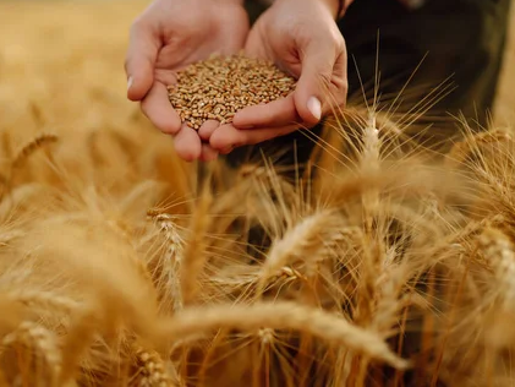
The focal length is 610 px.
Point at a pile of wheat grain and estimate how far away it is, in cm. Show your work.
Pixel: (225, 88)
Edges: (169, 99), (290, 76)
Size in pixels = sqrt((290 - 169)^2 + (99 - 76)^2) = 123 px
Real size ≈ 8.8 cm
Distance from the camera = focal length * real size / size in pixels = 610 * 8.8 / 123 = 43.6 cm
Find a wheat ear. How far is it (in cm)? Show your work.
Pixel: (283, 321)
Edges: (163, 323), (407, 363)
Size in pixels = sqrt((407 - 163)^2 + (363 - 323)^2) = 247 px
Real size ≈ 10.2 cm
Distance from the camera = focal length * real size / size in pixels = 610 * 10.2 / 247 = 25.2 cm
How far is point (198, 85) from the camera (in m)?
0.449
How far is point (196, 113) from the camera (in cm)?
43.1
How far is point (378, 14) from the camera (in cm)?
51.5
